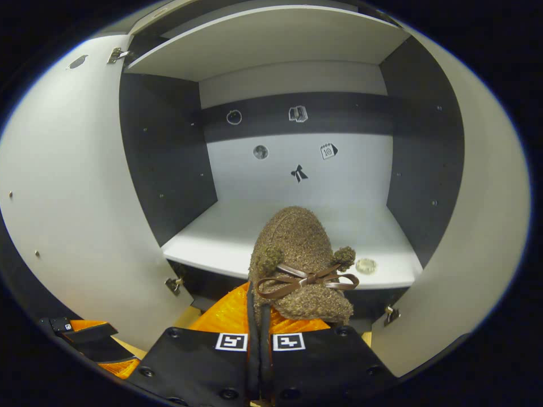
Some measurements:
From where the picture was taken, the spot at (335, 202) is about 46.1 cm away.
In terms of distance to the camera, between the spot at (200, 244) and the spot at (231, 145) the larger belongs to the spot at (231, 145).
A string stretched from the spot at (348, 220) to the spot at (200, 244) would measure 32.6 cm.
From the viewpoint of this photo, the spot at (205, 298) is 38.9 cm away.
